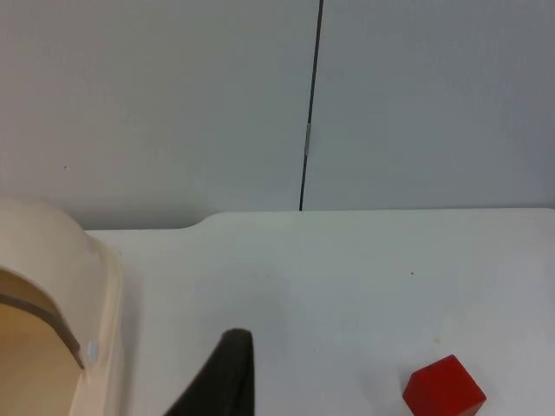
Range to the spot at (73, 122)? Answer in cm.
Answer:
58.5 cm.
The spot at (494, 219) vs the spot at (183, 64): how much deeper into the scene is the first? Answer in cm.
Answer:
17.9 cm.
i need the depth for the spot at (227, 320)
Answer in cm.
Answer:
58.4 cm.
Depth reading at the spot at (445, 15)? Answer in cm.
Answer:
51.2 cm.
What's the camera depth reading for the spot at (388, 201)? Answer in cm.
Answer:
70.9 cm.
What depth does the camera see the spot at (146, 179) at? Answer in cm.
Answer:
65.6 cm.
